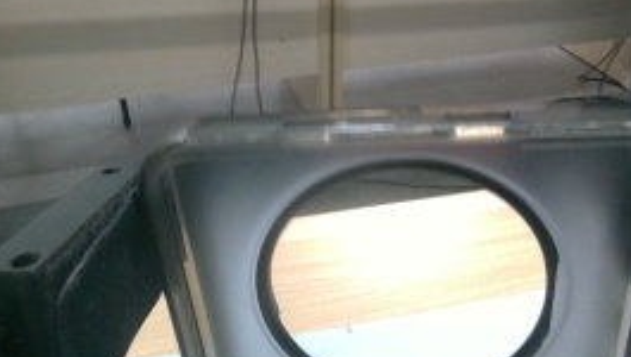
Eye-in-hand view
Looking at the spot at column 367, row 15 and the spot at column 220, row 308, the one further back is the spot at column 367, row 15.
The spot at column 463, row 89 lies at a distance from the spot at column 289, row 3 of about 0.80 m.
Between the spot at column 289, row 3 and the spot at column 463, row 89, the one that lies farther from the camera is the spot at column 463, row 89.
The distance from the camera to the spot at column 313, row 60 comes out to 1.37 m.
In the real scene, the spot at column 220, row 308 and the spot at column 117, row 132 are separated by 1.73 m, point to point.
